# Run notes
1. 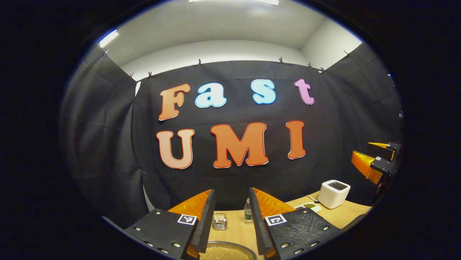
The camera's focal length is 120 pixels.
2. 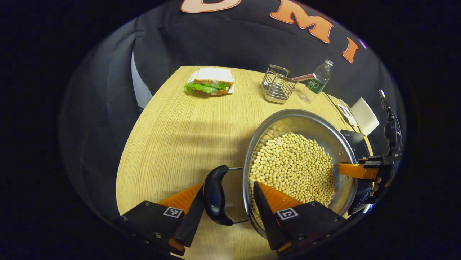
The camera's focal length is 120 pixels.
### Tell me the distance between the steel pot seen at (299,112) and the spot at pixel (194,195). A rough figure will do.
about 9 inches

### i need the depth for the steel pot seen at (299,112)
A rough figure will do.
about 7 inches

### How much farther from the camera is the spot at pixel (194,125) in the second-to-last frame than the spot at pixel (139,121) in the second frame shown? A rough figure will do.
14 inches

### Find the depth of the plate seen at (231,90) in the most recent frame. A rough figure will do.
about 11 inches

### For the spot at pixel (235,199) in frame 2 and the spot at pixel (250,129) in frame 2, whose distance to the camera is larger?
the spot at pixel (250,129) in frame 2

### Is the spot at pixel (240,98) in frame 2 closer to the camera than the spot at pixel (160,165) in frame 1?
yes

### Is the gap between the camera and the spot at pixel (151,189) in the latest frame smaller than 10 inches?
yes

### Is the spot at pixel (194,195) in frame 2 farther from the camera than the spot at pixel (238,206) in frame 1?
no

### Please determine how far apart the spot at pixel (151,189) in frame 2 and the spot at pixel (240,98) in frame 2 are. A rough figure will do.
about 12 inches

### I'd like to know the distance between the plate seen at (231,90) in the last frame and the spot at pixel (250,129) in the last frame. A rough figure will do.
about 5 inches

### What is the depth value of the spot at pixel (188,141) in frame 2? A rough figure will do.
about 8 inches

